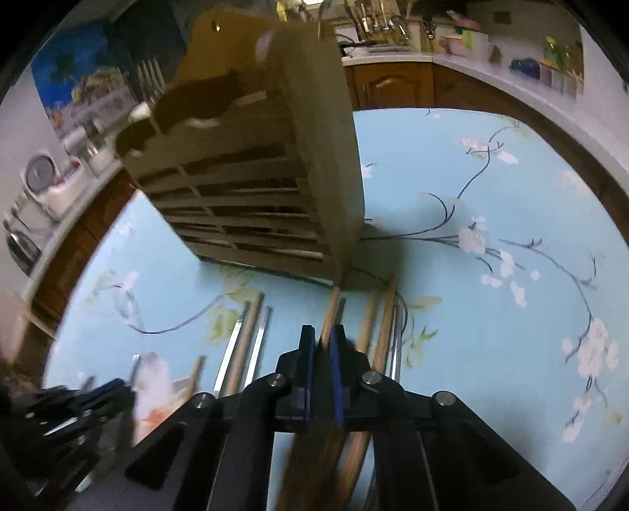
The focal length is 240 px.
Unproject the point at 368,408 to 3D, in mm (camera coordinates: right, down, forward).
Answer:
(15, 43, 65)

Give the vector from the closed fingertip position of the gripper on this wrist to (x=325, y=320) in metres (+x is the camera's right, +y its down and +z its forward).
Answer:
(0.002, -0.007, 0.009)

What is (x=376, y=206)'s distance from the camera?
0.19m

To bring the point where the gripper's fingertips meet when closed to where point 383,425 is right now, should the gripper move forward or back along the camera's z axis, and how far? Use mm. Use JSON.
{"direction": "back", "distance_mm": 73}

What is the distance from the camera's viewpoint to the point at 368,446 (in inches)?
3.62

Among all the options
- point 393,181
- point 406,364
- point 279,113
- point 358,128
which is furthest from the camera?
point 358,128

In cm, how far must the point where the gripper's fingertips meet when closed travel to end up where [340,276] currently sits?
3.7

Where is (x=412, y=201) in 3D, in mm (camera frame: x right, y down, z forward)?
(76, -56, 182)

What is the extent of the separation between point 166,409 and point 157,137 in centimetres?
17.0

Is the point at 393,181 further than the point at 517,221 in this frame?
Yes

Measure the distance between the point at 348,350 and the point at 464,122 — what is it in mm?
356

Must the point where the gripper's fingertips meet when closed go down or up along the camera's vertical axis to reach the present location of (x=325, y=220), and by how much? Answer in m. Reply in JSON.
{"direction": "up", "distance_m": 0.059}

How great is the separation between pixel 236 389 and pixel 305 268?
85mm

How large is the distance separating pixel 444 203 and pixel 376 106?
1.01 metres

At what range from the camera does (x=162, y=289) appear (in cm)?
19.3

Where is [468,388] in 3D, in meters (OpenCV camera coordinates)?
(0.075, 0.060, 0.095)

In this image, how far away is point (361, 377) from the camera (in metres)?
0.08

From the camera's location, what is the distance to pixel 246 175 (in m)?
0.10

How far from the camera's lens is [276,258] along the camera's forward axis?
14.9 centimetres

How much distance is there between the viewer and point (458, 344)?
0.11m

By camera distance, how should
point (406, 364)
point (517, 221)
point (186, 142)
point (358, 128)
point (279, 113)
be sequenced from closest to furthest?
point (279, 113) → point (186, 142) → point (406, 364) → point (517, 221) → point (358, 128)

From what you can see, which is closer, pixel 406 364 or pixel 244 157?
pixel 244 157

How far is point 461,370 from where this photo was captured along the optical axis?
0.10 m

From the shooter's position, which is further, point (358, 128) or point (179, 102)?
point (358, 128)

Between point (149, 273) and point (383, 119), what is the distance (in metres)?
0.36

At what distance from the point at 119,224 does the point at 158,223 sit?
0.583ft

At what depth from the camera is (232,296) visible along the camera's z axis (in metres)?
0.17
